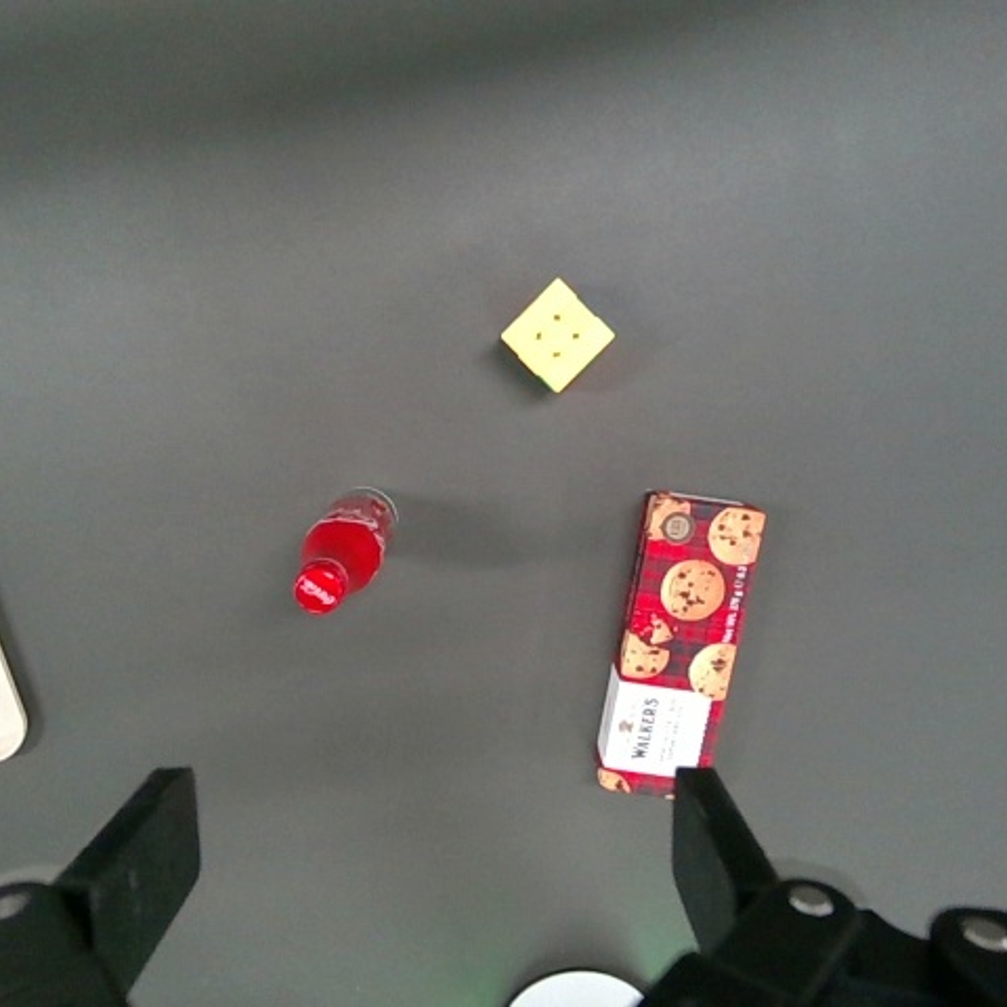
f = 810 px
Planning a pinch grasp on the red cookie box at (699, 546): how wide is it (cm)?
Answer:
Looks like 8.8 cm.
